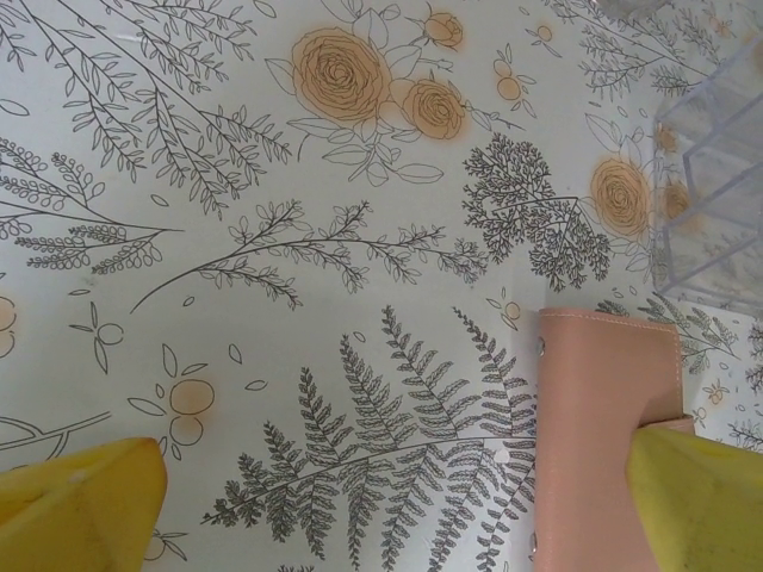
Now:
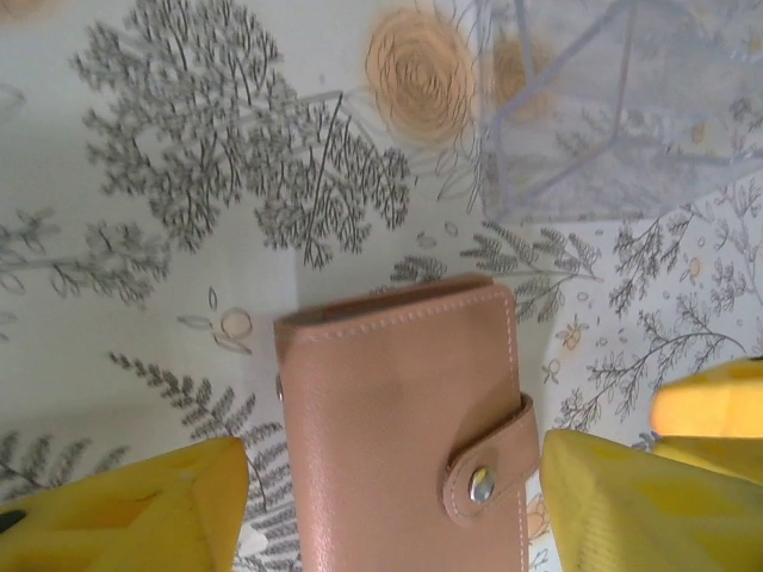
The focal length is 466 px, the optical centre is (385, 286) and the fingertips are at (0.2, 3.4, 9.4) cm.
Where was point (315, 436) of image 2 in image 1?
[567, 372]
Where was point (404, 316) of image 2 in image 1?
[617, 320]
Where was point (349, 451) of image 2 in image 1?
[584, 391]
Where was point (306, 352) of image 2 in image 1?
[567, 321]
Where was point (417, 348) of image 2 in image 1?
[624, 343]
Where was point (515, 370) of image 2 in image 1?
[680, 387]
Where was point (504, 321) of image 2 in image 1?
[674, 349]
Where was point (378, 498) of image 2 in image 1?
[596, 430]
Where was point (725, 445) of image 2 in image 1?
out of view
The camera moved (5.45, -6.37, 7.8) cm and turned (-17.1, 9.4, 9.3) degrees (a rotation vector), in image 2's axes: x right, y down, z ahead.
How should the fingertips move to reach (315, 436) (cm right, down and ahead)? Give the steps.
Match in image 1: (567, 372)
Lens distortion: small
Corrected for the turn = (567, 372) rotated by (17.1, -9.4, -9.3) degrees = (483, 208)
Shift in y = 208 - 436 = -228 px
Pixels from centre = 208 - 286 = -78 px
Depth = (focal length * move down - pixels from centre * move ahead) / shift = (466 * (-6.37) - (-78) * 7.8) / (-228) = (-2968.42 - (-608.4)) / (-228) = -2360.02 / (-228) = 10.4 cm
Right of the camera = (x - centre x) * depth / focal length = (315 - 385) * 10.4 / 466 = -1.6 cm
Down from the camera = (y - centre y) * depth / focal length = (436 - 286) * 10.4 / 466 = 3.3 cm
Offset = (right, down, depth) - fingertips = (-1.6, 3.3, 10.4) - (0.2, 3.4, 9.4) = (-1.8, -0.1, 1.0) cm
Would the fingertips close on that exact spot? maybe
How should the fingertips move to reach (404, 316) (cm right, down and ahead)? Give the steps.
Match in image 1: (617, 320)
Lens distortion: small
Corrected for the turn = (617, 320) rotated by (17.1, -9.4, -9.3) degrees = (525, 150)
Shift in y = 150 - 316 = -166 px
Pixels from centre = 150 - 286 = -136 px
Depth = (focal length * move down - pixels from centre * move ahead) / shift = (466 * (-6.37) - (-136) * 7.8) / (-166) = (-2968.42 - (-1060.8)) / (-166) = -1907.62 / (-166) = 11.5 cm
Right of the camera = (x - centre x) * depth / focal length = (404 - 385) * 11.5 / 466 = 0.5 cm
Down from the camera = (y - centre y) * depth / focal length = (316 - 286) * 11.5 / 466 = 0.7 cm
Offset = (right, down, depth) - fingertips = (0.5, 0.7, 11.5) - (0.2, 3.4, 9.4) = (0.3, -2.7, 2.1) cm
Would the fingertips close on that exact spot? no
